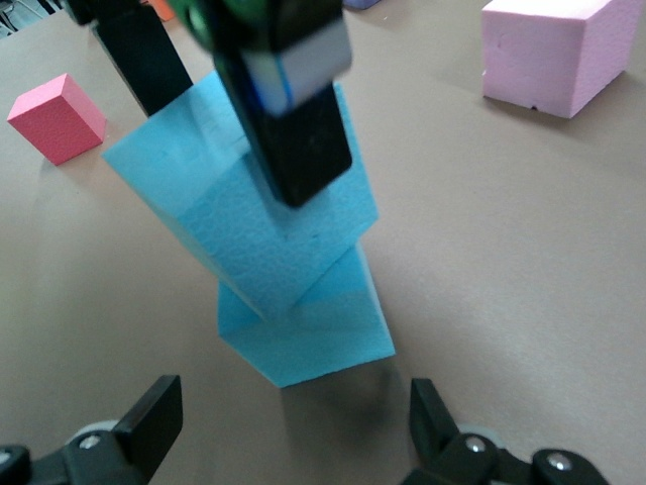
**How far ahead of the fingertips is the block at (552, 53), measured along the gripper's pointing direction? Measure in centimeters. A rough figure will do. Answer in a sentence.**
Measured along the approach axis, the fingertips are short of the block at (552, 53) by 8 cm.

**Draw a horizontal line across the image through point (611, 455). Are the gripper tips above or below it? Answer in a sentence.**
In the image, the gripper tips are above point (611, 455).

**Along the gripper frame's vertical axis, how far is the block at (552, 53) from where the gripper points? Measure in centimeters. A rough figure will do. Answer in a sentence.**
In the gripper frame, the vertical correction needed to align with the block at (552, 53) is 16 cm up.

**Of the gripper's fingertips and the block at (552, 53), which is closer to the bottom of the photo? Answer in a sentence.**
The gripper's fingertips are nearer the bottom of the photo than the block at (552, 53).

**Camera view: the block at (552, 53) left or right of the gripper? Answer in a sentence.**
The side of the gripper that the block at (552, 53) is on is the right.

